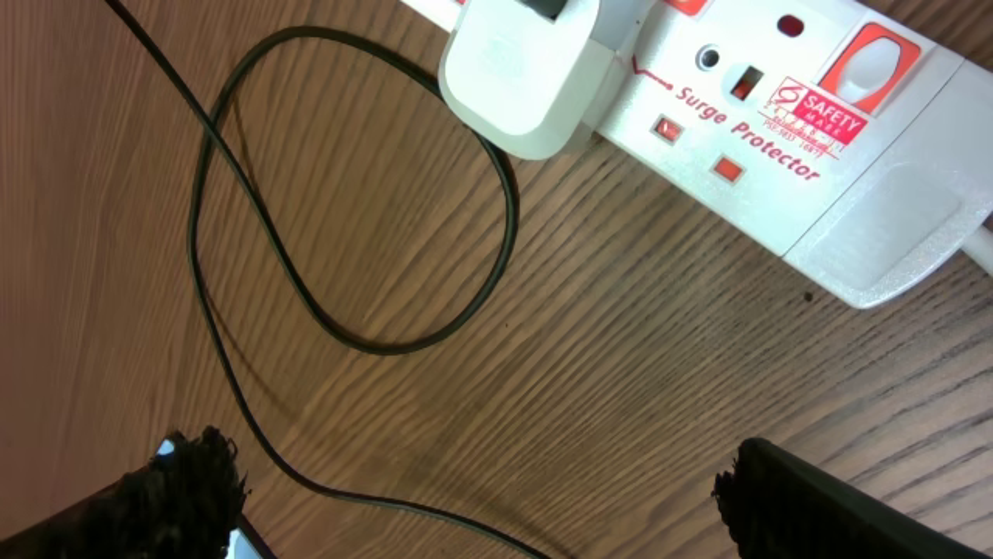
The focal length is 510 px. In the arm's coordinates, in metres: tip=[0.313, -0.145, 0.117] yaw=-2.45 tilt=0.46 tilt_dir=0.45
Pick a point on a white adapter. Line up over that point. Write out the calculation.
White adapter: pixel (520, 70)
Where the gripper would land: (629, 276)
Gap right in the picture ≈ -0.024 m
Gap up in the picture ≈ 0.073 m
Picture right, in the arm's axes = (cos(yaw), sin(yaw)) = (cos(-2.45), sin(-2.45)) = (-0.770, -0.638)
Picture up, in the arm's axes = (-sin(yaw), cos(yaw)) = (0.638, -0.770)
Move = gap right × picture right + gap up × picture up = -0.024 × (-0.770, -0.638) + 0.073 × (0.638, -0.770) = (0.065, -0.041) m
Target = tip + move = (0.313, -0.145) + (0.065, -0.041) = (0.378, -0.186) m
Distance to move = √(0.065² + (-0.041)²) = 0.077 m
Lined up before moving (within 0.02 m)? 0.077 ≥ 0.02, so no
